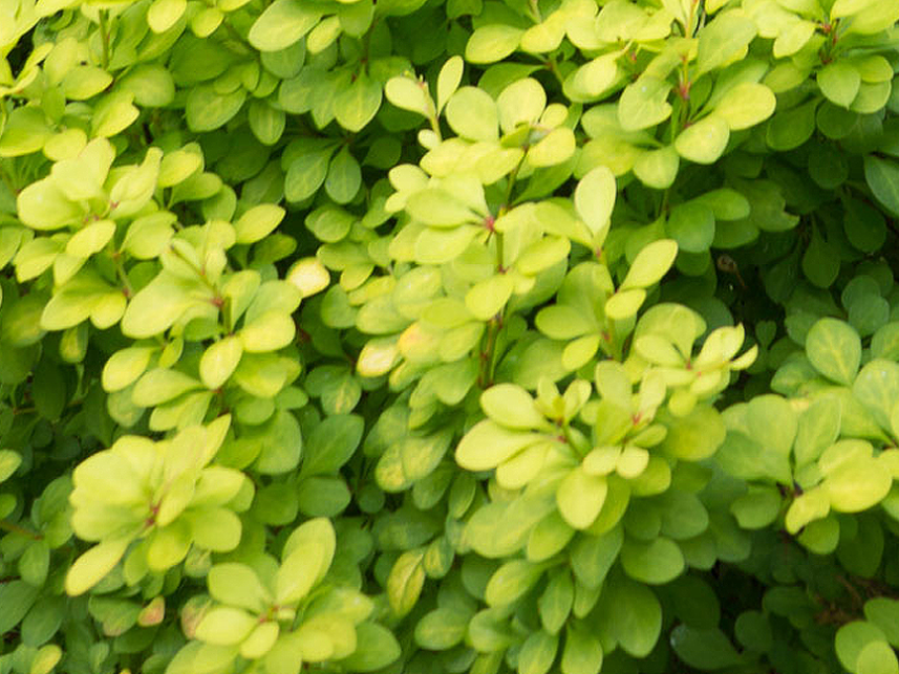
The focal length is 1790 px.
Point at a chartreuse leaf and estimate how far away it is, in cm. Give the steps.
Location: (834, 350)
Edge pixels: (819, 320), (850, 384)
Size in the image = sqrt((850 - 819)^2 + (384 - 320)^2) = 71 px
Actual size ≈ 1.8 cm
Distance from the camera = focal length * actual size / size in the image = 1790 * 1.8 / 71 = 45.4 cm
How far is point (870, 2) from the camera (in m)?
0.465
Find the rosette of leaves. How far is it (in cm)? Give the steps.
Location: (153, 505)
Edge pixels: (65, 579), (225, 465)
Size in the image = sqrt((225 - 65)^2 + (579 - 465)^2) = 196 px
Actual size ≈ 4.7 cm
Distance from the camera = focal length * actual size / size in the image = 1790 * 4.7 / 196 = 42.9 cm
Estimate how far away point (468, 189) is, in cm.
44.5
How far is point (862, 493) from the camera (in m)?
0.419
